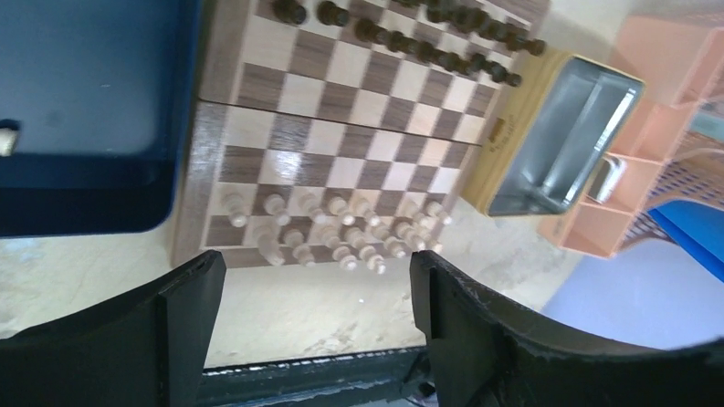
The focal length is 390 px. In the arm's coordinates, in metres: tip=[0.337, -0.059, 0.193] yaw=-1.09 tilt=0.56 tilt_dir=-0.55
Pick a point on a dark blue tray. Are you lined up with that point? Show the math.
Dark blue tray: pixel (74, 37)
Going straight down, the gripper lands at: (221, 121)
Error right in the picture ≈ -0.070 m
Error up in the picture ≈ 0.057 m
Picture right, in the arm's axes = (cos(yaw), sin(yaw)) = (cos(-1.09), sin(-1.09)) = (0.462, -0.887)
Picture up, in the arm's axes = (-sin(yaw), cos(yaw)) = (0.887, 0.462)
Move = error right × picture right + error up × picture up = -0.070 × (0.462, -0.887) + 0.057 × (0.887, 0.462) = (0.018, 0.088) m
Target = tip + move = (0.337, -0.059) + (0.018, 0.088) = (0.355, 0.029) m
Distance to move = √(0.018² + 0.088²) = 0.090 m
Lined up (within 0.02 m)? 0.090 ≥ 0.02, so no
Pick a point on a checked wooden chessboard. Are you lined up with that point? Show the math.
Checked wooden chessboard: pixel (332, 119)
Going straight down, the gripper lands at: (221, 121)
Error right in the picture ≈ 0.084 m
Error up in the picture ≈ -0.014 m
Picture right, in the arm's axes = (cos(yaw), sin(yaw)) = (cos(-1.09), sin(-1.09)) = (0.462, -0.887)
Picture up, in the arm's axes = (-sin(yaw), cos(yaw)) = (0.887, 0.462)
Move = error right × picture right + error up × picture up = 0.084 × (0.462, -0.887) + (-0.014) × (0.887, 0.462) = (0.026, -0.081) m
Target = tip + move = (0.337, -0.059) + (0.026, -0.081) = (0.363, -0.140) m
Distance to move = √(0.026² + (-0.081)²) = 0.085 m
Lined up (within 0.02 m)? 0.085 ≥ 0.02, so no
